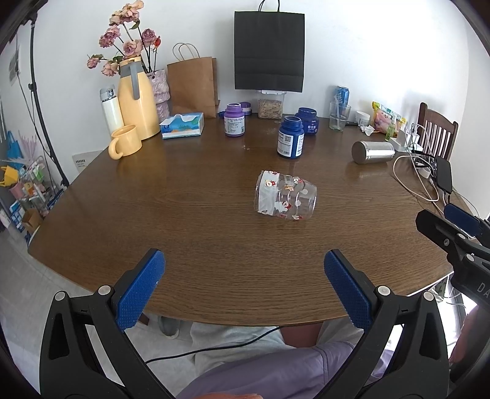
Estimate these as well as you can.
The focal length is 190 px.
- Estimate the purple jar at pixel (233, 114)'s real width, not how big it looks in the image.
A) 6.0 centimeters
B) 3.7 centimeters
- A)
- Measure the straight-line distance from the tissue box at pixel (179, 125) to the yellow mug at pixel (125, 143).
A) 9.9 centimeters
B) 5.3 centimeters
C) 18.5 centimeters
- C)
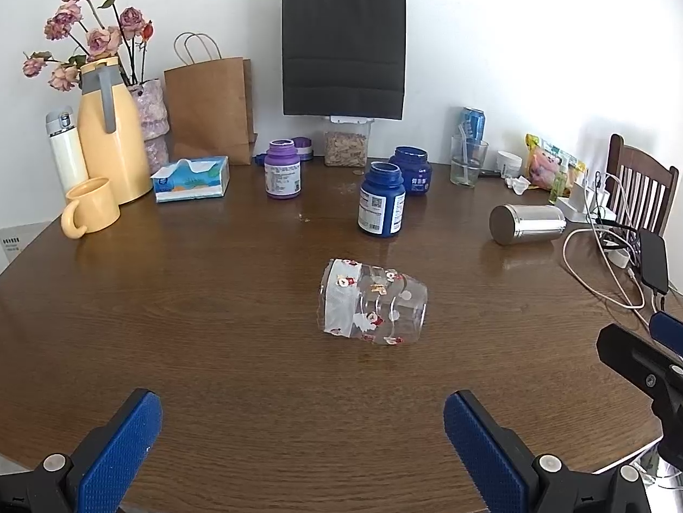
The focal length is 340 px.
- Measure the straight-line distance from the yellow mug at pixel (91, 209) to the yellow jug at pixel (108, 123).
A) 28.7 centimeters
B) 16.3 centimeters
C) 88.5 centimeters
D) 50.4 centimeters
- B)
